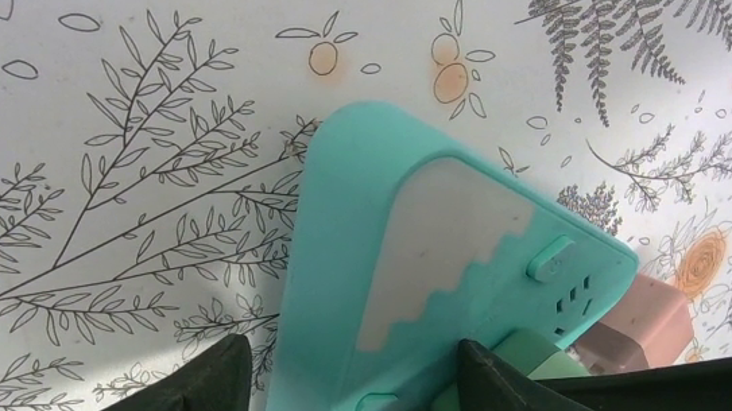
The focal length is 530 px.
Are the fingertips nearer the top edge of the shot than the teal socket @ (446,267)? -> Nope.
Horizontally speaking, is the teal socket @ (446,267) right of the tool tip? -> Yep.
